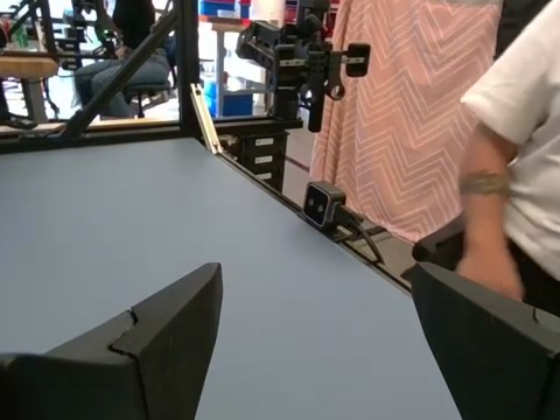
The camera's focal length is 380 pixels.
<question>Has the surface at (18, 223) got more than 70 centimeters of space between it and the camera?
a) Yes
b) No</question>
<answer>b)</answer>
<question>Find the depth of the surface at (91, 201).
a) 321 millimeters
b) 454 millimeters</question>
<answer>b)</answer>
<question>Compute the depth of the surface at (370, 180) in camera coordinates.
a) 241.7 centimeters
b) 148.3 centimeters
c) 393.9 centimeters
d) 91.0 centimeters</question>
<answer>a)</answer>
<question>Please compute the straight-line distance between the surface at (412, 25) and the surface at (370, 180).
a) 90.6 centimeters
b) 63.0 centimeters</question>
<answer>a)</answer>
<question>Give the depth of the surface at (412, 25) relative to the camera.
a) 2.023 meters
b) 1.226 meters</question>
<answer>a)</answer>
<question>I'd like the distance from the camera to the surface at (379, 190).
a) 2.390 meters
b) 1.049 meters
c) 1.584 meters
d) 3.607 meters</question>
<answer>a)</answer>
